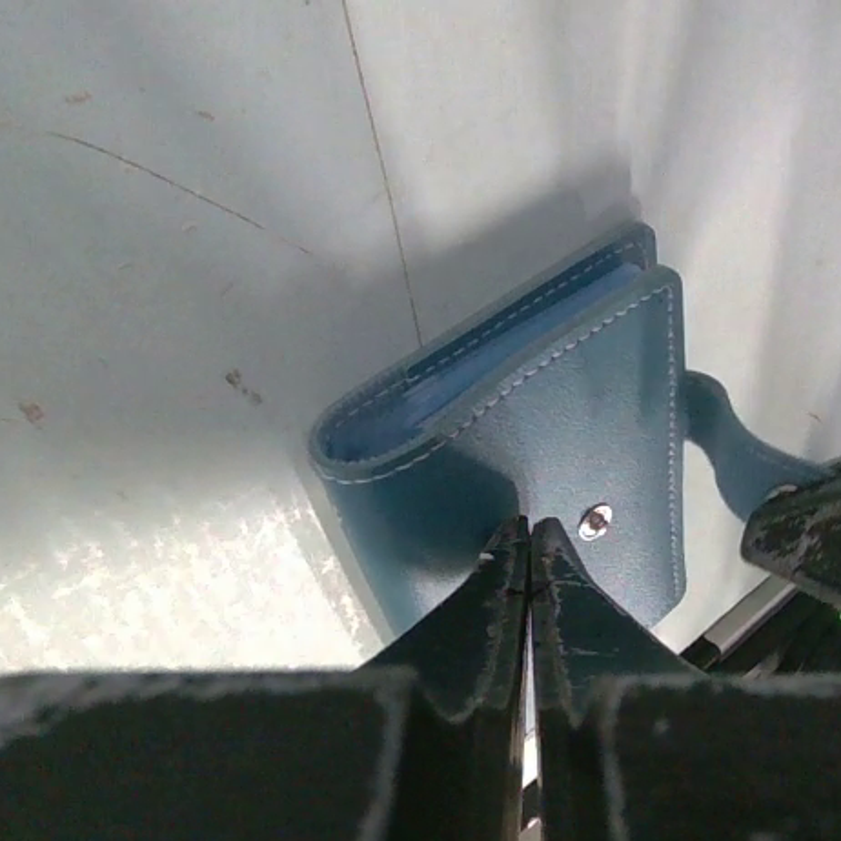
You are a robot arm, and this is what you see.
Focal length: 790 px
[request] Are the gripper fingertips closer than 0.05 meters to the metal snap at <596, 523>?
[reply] Yes
